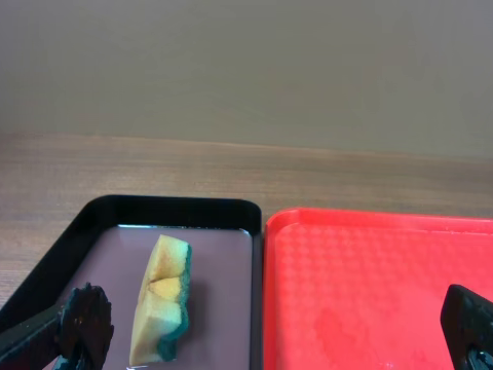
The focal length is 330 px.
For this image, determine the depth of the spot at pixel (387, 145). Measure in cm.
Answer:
The spot at pixel (387, 145) is at a depth of 60.4 cm.
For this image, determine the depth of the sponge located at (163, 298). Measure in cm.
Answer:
The sponge located at (163, 298) is at a depth of 25.7 cm.
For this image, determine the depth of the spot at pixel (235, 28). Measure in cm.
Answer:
The spot at pixel (235, 28) is at a depth of 52.2 cm.
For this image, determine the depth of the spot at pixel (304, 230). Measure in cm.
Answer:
The spot at pixel (304, 230) is at a depth of 39.5 cm.
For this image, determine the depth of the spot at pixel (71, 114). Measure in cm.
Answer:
The spot at pixel (71, 114) is at a depth of 61.2 cm.
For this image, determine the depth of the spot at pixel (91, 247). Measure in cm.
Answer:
The spot at pixel (91, 247) is at a depth of 36.3 cm.
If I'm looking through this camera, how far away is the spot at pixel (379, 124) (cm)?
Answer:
The estimated depth of the spot at pixel (379, 124) from the camera is 58.5 cm.
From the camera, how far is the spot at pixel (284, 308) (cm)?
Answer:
From the look of it, the spot at pixel (284, 308) is 29.8 cm from the camera.
